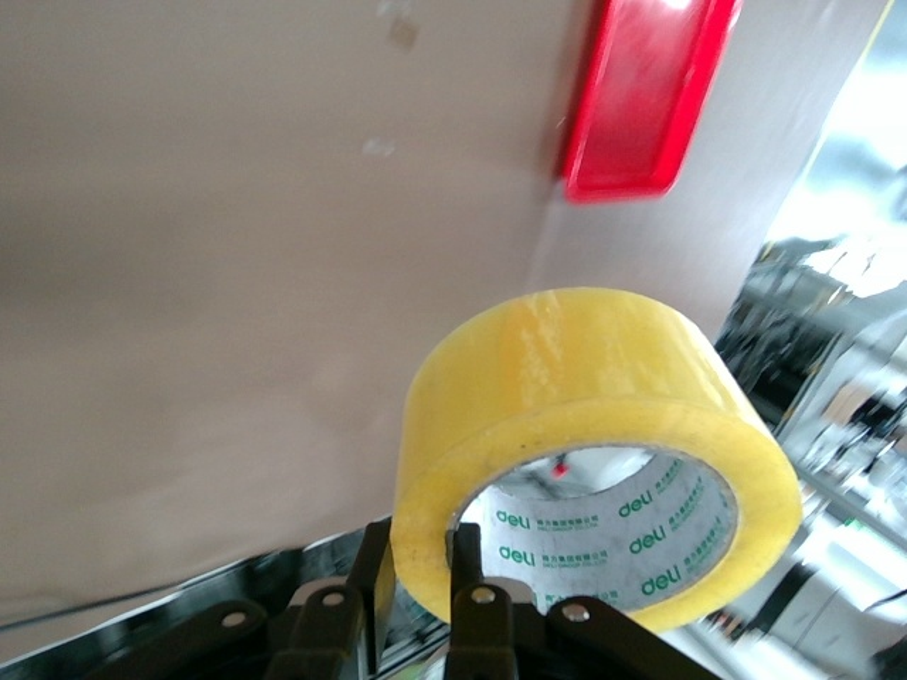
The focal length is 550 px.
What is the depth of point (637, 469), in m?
0.208
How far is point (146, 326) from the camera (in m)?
0.547
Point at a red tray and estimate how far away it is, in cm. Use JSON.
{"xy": [656, 50], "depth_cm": 75.4}
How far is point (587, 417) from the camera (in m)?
0.121
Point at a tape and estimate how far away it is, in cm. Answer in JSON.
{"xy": [597, 376], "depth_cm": 12.4}
